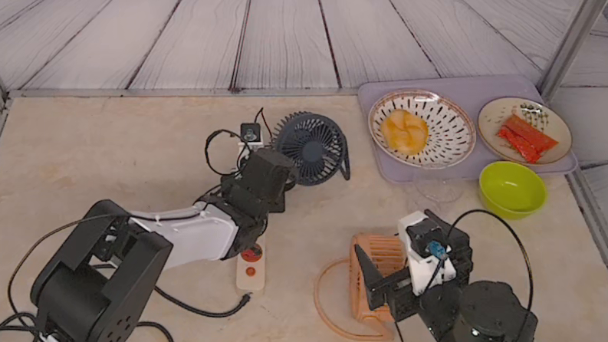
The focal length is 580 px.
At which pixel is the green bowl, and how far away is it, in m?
(508, 189), 1.040 m
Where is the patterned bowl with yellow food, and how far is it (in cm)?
(423, 129), 113.2 cm
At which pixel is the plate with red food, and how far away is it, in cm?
(517, 129), 113.1 cm
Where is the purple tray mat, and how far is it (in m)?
(478, 159), 1.087 m
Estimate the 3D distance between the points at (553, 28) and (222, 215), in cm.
82.9
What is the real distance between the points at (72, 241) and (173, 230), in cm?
10.5
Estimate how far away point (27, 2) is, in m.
1.109
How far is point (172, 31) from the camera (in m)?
1.154
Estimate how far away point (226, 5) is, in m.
1.109
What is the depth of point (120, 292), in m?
0.533
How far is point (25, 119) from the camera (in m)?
1.207
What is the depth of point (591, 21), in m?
1.101
